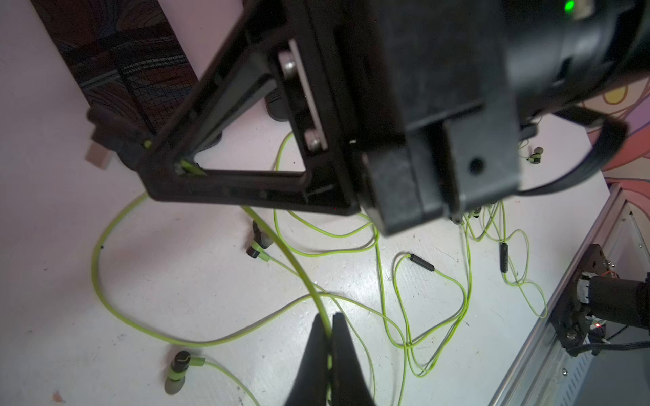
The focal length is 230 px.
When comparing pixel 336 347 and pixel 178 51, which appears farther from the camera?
pixel 178 51

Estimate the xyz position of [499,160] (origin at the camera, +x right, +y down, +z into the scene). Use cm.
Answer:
(3.4, -0.7, 4.5)

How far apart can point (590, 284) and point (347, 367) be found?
0.510 m

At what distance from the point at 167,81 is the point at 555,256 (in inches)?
22.06

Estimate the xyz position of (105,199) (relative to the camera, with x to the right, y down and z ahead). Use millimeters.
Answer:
(-154, 0, 158)

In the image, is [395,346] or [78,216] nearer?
[78,216]

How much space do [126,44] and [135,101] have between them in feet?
0.135

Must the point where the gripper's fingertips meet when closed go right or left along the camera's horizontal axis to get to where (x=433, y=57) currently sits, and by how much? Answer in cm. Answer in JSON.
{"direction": "right", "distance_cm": 1.9}

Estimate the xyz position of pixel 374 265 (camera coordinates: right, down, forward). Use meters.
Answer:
(0.050, 0.063, 0.235)

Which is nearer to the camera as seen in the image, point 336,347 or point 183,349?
point 336,347

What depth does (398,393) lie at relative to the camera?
22.7 centimetres

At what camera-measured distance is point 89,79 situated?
0.516ft

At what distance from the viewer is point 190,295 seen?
170mm

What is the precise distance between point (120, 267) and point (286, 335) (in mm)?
132

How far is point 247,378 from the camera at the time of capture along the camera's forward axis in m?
0.178

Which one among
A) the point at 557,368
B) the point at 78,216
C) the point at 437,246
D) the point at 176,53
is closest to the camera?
the point at 78,216

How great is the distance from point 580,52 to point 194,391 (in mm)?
259

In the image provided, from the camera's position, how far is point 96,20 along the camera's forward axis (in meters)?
0.162

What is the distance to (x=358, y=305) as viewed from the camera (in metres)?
0.222

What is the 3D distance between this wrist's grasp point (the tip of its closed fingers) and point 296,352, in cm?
12.6

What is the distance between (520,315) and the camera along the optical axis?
0.316 m

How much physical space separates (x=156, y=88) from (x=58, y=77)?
0.189 feet

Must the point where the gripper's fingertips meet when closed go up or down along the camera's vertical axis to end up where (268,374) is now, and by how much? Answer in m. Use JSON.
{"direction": "down", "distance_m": 0.082}

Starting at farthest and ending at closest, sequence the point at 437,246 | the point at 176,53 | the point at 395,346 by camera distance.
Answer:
the point at 437,246 → the point at 395,346 → the point at 176,53

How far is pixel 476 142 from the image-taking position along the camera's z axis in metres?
0.044

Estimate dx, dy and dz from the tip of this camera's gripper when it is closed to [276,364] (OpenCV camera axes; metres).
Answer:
(-0.041, 0.077, 0.092)

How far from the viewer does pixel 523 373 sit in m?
0.305
